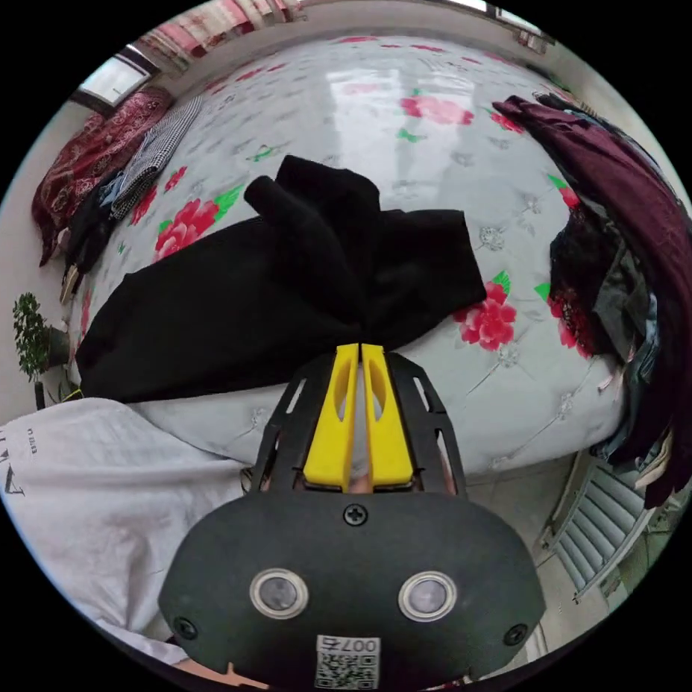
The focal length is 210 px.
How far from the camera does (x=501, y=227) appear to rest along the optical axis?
0.188 meters

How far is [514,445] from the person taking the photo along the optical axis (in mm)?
178

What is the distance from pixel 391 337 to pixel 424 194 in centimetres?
18.3

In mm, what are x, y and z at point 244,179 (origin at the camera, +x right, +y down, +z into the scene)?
(-165, -271, 253)

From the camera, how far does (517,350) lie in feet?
0.599

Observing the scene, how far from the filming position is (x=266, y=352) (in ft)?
0.711

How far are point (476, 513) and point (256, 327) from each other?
23.3 cm

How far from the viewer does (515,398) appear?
0.180m

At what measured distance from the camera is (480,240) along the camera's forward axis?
0.635ft

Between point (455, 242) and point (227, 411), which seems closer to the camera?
point (455, 242)

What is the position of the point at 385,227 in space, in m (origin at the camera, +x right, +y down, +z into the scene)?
(0.039, -0.118, 0.187)

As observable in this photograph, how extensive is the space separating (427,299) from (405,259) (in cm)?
4.5

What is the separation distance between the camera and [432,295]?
19.2cm

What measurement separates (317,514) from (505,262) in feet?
0.910

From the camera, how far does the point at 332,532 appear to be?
39mm

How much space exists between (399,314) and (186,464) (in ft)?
1.205

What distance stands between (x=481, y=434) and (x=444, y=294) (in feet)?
0.506

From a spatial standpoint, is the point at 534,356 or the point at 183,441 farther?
the point at 183,441

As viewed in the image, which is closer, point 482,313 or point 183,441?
point 482,313

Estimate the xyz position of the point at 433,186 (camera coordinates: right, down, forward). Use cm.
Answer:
(10.8, -20.0, 20.3)

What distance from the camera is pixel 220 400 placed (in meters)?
0.239
